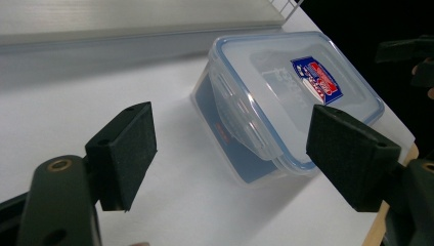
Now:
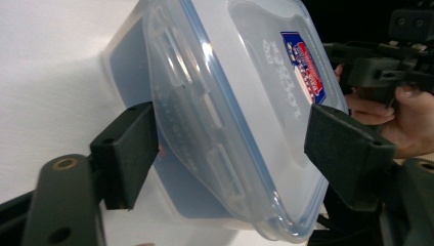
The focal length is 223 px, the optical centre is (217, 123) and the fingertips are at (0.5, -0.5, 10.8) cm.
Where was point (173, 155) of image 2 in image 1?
[233, 137]
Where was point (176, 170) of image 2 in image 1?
[236, 146]
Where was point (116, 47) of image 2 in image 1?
[197, 90]
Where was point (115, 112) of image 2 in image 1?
[200, 123]
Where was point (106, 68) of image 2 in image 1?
[194, 101]
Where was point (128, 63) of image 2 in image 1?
[204, 95]
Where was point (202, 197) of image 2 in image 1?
[253, 160]
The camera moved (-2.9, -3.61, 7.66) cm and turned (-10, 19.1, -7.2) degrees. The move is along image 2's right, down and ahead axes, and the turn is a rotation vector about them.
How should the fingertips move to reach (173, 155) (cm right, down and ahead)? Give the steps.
Same point in image 1: (233, 137)
Lens distortion: small
With the camera's turn undone = (233, 137) rotated by (10, -19.1, 7.2) degrees = (158, 95)
Disparity in y = 95 - 155 = -60 px
Pixels from centre = 95 - 123 = -28 px
Depth = (focal length * move down - pixels from centre * move ahead) / disparity = (223 * (-3.61) - (-28) * 7.66) / (-60) = (-805.03 - (-214.48)) / (-60) = -590.55 / (-60) = 9.8 cm
Right of the camera = (x - centre x) * depth / focal length = (173 - 217) * 9.8 / 223 = -1.9 cm
Down from the camera = (y - centre y) * depth / focal length = (155 - 123) * 9.8 / 223 = 1.4 cm
From the fingertips = (right, down, depth) - fingertips = (-1.9, 1.4, 9.8) - (0.5, -0.5, 10.8) = (-2.4, 1.9, -1.0) cm
Would closing now pinch that exact spot? maybe
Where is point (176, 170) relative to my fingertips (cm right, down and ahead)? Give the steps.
Same point in image 1: (236, 146)
Lens distortion: small
With the camera's turn undone = (236, 146) rotated by (10, -19.1, 7.2) degrees = (160, 104)
Disparity in y = 104 - 170 = -66 px
Pixels from centre = 104 - 123 = -19 px
Depth = (focal length * move down - pixels from centre * move ahead) / disparity = (223 * (-3.61) - (-19) * 7.66) / (-66) = (-805.03 - (-145.54)) / (-66) = -659.49 / (-66) = 10.0 cm
Right of the camera = (x - centre x) * depth / focal length = (176 - 217) * 10.0 / 223 = -1.8 cm
Down from the camera = (y - centre y) * depth / focal length = (170 - 123) * 10.0 / 223 = 2.1 cm
From the fingertips = (right, down, depth) - fingertips = (-1.8, 2.1, 10.0) - (0.5, -0.5, 10.8) = (-2.3, 2.6, -0.8) cm
Would closing now pinch that exact spot? no
